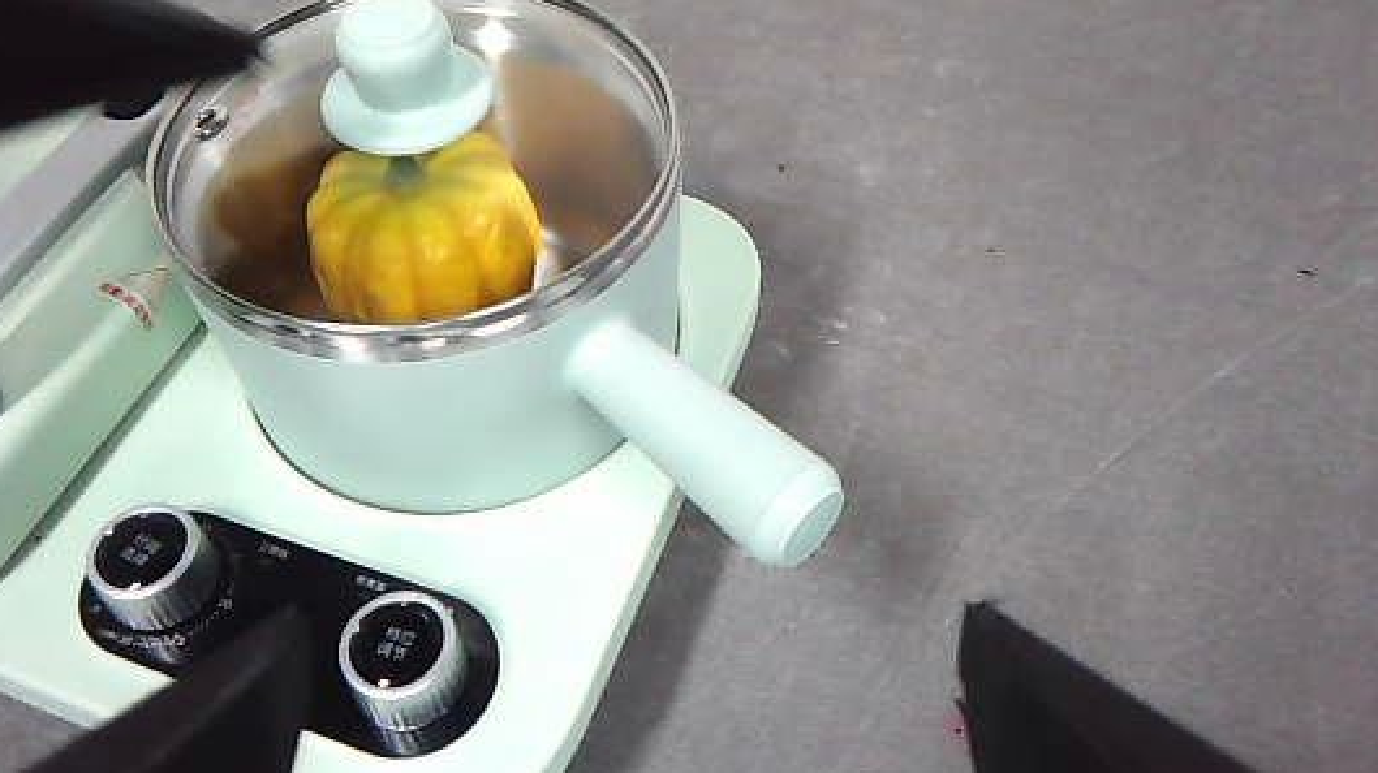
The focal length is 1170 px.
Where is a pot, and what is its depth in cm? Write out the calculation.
Position in the image: (472, 409)
Edges: (255, 411), (678, 229)
Size in pixels = sqrt((678 - 255)**2 + (411 - 229)**2) = 460 px
True size ~ 14.2 cm
Distance = focal length * true size / size in pixels = 1170 * 14.2 / 460 = 36.1 cm
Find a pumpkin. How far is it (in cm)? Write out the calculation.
Position in the image: (420, 238)
Edges: (311, 247), (535, 212)
Size in pixels = sqrt((535 - 311)**2 + (247 - 212)**2) = 227 px
True size ~ 7.6 cm
Distance = focal length * true size / size in pixels = 1170 * 7.6 / 227 = 39.2 cm
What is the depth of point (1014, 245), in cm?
51.3
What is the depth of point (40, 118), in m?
0.252
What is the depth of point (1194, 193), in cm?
52.8
